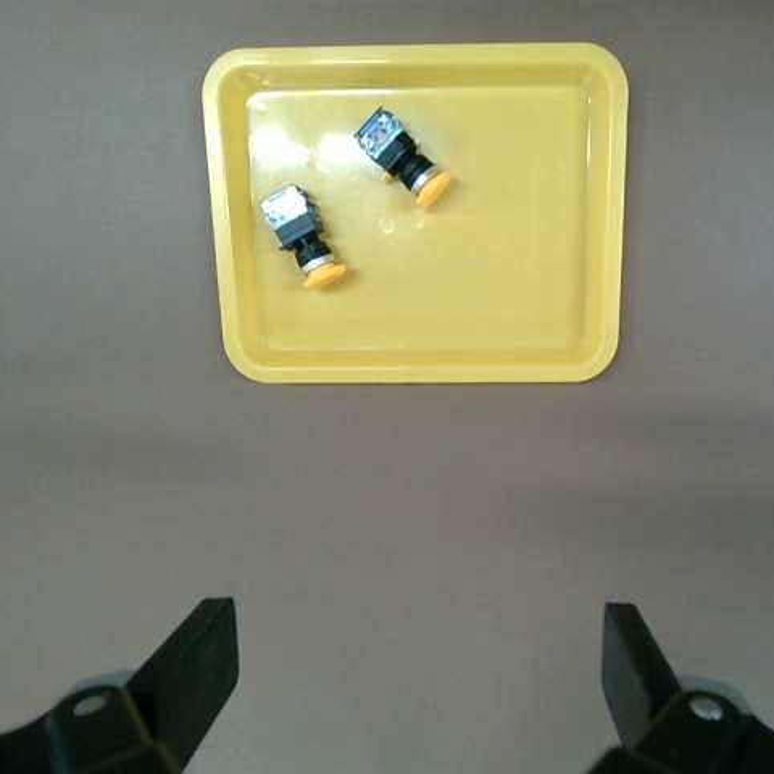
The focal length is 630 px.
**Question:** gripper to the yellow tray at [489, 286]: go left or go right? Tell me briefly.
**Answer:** Right, judging by the image.

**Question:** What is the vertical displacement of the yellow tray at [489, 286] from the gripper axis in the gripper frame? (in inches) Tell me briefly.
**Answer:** 4.1 in up.

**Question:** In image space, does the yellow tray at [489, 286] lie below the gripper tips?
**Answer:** No.

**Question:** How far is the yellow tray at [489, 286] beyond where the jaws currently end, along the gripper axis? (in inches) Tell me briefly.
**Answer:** That'd be 15.5 in.

